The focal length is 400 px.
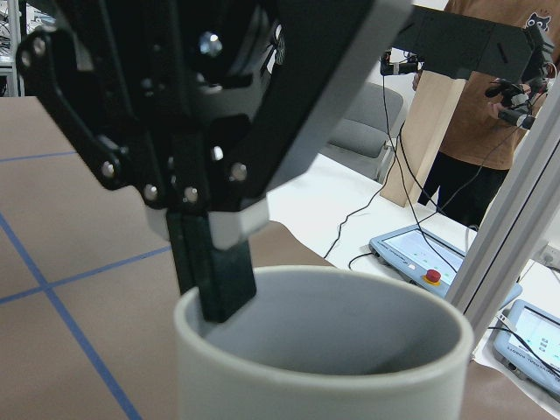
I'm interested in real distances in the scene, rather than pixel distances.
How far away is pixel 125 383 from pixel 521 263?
0.466 meters

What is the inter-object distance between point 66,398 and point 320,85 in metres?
0.433

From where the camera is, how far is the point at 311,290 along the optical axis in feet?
0.574

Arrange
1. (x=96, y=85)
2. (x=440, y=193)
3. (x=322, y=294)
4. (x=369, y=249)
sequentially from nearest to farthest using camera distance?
1. (x=96, y=85)
2. (x=322, y=294)
3. (x=369, y=249)
4. (x=440, y=193)

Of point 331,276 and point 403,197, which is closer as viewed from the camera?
point 331,276

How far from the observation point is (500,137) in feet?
4.647

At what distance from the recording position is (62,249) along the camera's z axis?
1.976ft

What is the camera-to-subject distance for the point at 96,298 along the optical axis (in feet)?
1.740

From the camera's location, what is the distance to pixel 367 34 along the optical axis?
104mm

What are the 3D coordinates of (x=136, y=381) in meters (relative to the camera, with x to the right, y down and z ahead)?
(-0.156, 0.187, 0.436)

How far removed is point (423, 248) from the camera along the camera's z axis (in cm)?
98.3

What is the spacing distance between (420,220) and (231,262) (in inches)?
43.96

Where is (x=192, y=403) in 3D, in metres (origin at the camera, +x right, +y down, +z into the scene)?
(-0.028, 0.061, 0.127)

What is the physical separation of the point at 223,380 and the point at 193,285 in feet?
0.165

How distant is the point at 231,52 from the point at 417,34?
1.141 m

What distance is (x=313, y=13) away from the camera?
104 mm

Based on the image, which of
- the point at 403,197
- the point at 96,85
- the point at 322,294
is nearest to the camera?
the point at 96,85

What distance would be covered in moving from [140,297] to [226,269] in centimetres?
44.2

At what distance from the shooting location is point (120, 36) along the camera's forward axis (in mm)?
128

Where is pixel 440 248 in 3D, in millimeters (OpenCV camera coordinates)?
(396, 98, 1004)

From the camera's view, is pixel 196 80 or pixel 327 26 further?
pixel 196 80

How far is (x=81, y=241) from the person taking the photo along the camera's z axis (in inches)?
24.64

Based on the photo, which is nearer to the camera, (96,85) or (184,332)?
(184,332)
